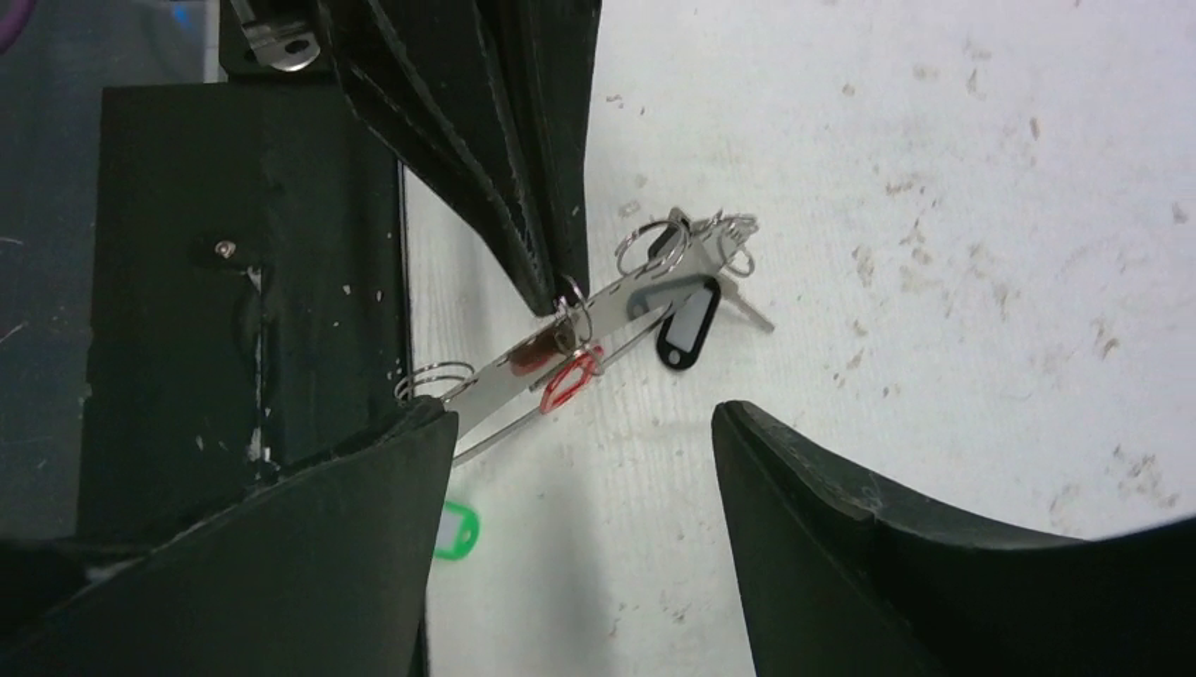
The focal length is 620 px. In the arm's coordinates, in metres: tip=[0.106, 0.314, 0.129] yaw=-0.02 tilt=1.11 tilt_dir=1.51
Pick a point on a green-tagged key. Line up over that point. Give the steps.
Green-tagged key: at (459, 529)
Going straight down, the gripper lands at: (561, 446)
Error right in the picture: about -0.043 m
Error up in the picture: about -0.036 m
Picture right, in the arm's axes = (cos(yaw), sin(yaw)) = (cos(-0.02), sin(-0.02)) = (1.000, -0.020)
Picture up, in the arm's axes = (-sin(yaw), cos(yaw)) = (0.020, 1.000)
Move = error right * picture right + error up * picture up = -0.043 * (1.000, -0.020) + (-0.036) * (0.020, 1.000) = (-0.044, -0.035) m
New position = tip + move = (0.106, 0.314) + (-0.044, -0.035) = (0.062, 0.279) m
Distance to move = sqrt((-0.044)^2 + (-0.035)^2) = 0.056 m
Lined up before moving (within 0.02 m)? 0.056 >= 0.02, so no
